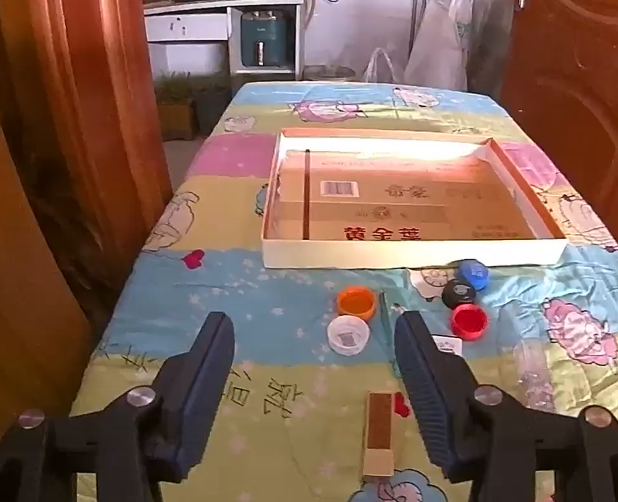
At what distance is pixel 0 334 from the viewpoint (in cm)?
18.7

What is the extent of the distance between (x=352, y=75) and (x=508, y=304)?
6.294ft

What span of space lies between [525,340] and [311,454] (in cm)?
18.9

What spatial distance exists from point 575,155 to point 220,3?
153.3 centimetres

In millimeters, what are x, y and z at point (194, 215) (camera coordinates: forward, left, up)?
(401, 122, 36)

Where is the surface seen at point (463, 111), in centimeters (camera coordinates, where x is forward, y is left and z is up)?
(66.5, -29.6, 26.3)

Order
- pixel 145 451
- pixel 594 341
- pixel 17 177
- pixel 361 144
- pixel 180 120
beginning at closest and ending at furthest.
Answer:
pixel 145 451, pixel 17 177, pixel 594 341, pixel 361 144, pixel 180 120

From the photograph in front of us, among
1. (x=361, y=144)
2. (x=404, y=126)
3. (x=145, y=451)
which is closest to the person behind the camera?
(x=145, y=451)

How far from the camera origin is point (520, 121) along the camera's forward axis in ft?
3.33

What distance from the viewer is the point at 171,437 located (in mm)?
71

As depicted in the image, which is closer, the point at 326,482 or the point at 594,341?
the point at 326,482

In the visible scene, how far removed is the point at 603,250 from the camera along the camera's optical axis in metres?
0.36

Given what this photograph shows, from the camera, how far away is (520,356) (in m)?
0.27

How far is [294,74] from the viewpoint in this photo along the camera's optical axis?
1.77 metres

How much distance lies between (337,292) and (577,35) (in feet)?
2.90

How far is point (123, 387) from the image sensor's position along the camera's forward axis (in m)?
0.25

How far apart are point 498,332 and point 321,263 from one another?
0.16 m

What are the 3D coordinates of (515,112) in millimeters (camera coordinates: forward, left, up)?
(1034, -646, 420)

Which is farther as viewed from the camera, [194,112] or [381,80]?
[194,112]

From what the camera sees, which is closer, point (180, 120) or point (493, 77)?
point (493, 77)

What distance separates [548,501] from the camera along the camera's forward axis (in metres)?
0.18

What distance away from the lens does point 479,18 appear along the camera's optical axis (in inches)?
57.19

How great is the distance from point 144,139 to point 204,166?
0.425 feet
